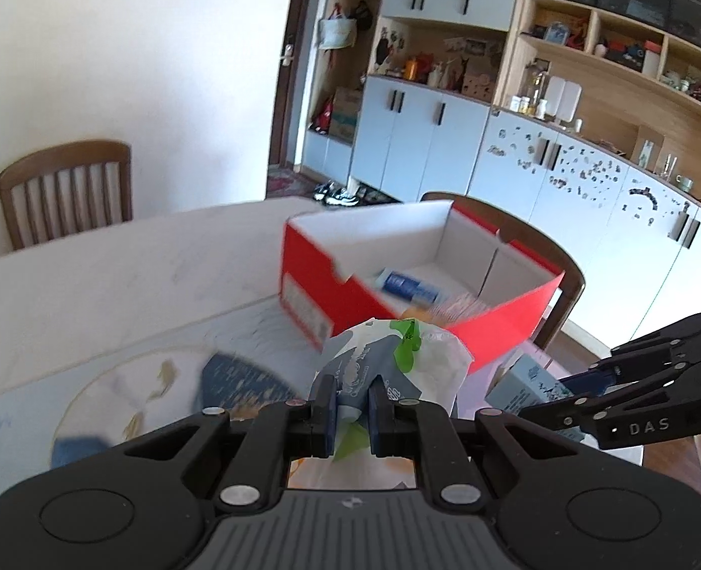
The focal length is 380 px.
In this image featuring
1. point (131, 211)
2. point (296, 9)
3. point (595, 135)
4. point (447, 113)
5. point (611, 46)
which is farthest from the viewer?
point (296, 9)

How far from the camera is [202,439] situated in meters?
0.076

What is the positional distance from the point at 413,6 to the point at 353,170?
1.337 m

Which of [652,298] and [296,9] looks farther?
[296,9]

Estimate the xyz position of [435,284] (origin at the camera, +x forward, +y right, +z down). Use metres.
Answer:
(0.552, 0.127, -0.001)

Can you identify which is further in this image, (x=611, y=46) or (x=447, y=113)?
(x=447, y=113)

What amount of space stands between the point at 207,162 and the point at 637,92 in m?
2.188

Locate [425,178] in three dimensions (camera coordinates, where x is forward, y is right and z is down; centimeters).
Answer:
(232.1, 48.0, -68.4)

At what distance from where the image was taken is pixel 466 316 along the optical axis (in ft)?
1.382

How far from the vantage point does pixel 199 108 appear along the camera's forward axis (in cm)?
110.9

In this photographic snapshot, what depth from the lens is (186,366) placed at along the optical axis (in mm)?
344

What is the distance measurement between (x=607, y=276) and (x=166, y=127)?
2.070 metres

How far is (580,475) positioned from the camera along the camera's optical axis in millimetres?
57

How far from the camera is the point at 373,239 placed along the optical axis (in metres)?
0.497

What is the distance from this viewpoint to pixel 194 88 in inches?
41.40

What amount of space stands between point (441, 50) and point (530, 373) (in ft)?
8.901

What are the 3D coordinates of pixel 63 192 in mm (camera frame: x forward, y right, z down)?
(905, -903, -298)

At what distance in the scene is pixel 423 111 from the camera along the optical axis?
85.32 inches

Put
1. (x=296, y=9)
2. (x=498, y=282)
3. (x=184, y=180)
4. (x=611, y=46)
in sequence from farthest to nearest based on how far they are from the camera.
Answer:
(x=296, y=9) > (x=611, y=46) > (x=184, y=180) > (x=498, y=282)

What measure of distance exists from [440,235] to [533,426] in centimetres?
52.0

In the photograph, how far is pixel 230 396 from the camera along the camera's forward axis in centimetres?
32.6

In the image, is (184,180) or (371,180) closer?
(184,180)

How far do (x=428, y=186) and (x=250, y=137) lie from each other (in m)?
1.346
